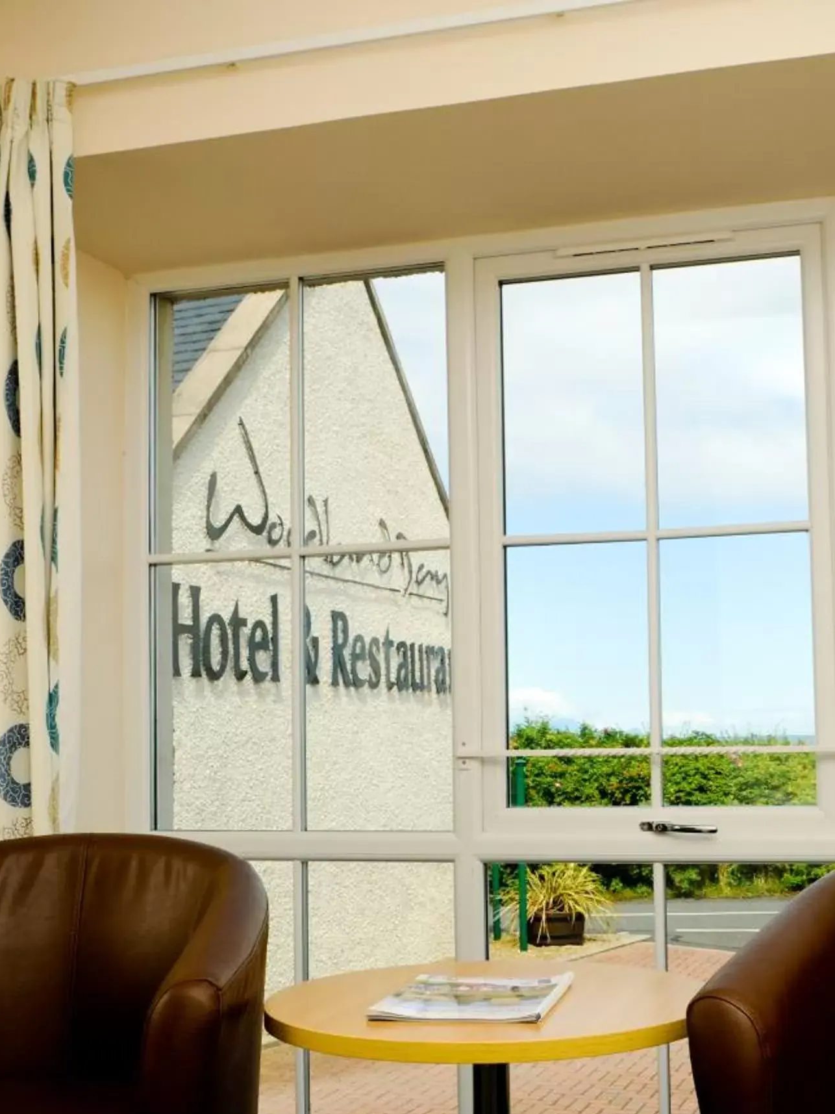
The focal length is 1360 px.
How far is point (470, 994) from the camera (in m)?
2.010
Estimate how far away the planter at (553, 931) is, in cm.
314.3
